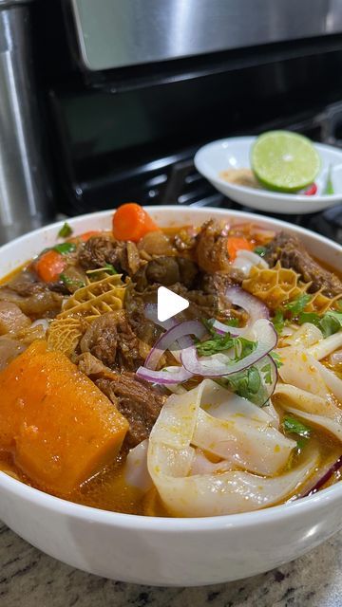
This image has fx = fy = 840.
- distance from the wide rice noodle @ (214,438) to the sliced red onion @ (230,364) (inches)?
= 1.5
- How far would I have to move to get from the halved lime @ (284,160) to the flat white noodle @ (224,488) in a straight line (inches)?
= 14.7
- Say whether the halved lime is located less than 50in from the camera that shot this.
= Yep
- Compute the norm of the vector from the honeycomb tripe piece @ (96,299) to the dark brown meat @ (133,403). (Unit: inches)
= 3.6
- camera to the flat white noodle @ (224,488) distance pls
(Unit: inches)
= 14.1
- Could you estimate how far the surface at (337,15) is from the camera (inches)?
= 29.0
